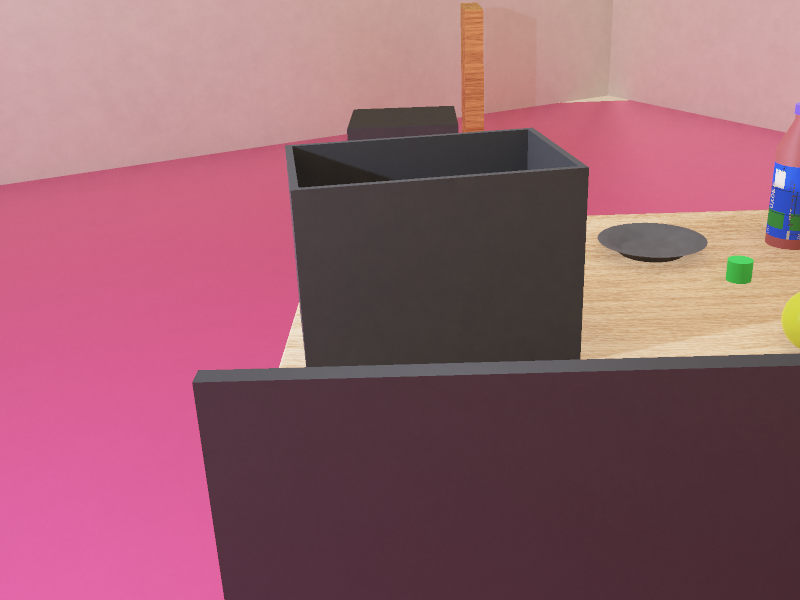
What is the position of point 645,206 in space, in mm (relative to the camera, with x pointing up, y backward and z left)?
(371, -3486, -973)

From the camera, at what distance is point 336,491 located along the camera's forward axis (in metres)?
0.699

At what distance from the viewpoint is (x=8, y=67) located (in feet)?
13.276

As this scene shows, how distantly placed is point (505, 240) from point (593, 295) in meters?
0.285

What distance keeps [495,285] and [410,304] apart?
91 mm

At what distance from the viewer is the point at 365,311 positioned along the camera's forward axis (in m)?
0.910

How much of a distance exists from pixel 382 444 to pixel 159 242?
9.173 feet

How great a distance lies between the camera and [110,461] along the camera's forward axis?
6.337 ft

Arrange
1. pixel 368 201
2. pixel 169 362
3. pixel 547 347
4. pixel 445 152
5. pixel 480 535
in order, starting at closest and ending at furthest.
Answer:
pixel 480 535, pixel 368 201, pixel 547 347, pixel 445 152, pixel 169 362

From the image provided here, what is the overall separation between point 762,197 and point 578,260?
2927 mm

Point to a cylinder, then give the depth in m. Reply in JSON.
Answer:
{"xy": [739, 269], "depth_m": 1.152}

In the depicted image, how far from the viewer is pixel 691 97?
5085mm

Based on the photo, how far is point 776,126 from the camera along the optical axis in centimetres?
460.5

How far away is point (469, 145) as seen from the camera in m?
1.057

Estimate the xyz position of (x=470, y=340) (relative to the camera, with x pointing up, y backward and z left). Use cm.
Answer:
(-4.3, -94.1, -7.5)

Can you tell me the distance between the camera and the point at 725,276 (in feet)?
3.890

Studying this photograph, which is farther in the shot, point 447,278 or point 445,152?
point 445,152

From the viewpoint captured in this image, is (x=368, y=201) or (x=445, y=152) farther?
(x=445, y=152)
